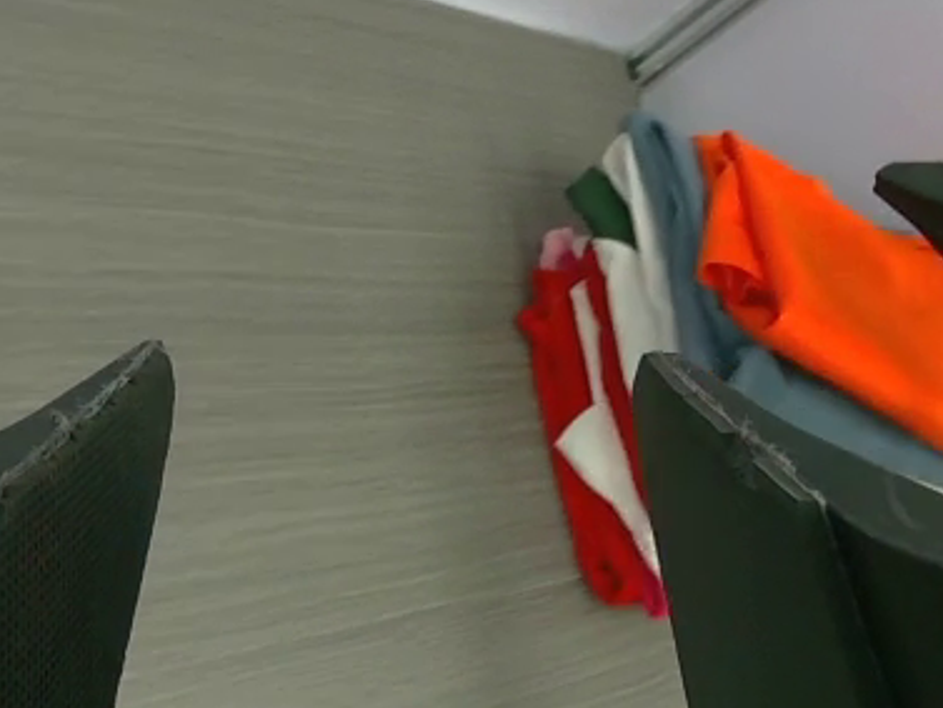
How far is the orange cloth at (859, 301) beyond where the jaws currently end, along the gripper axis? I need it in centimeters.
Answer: 23.1
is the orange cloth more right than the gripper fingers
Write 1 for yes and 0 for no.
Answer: 1
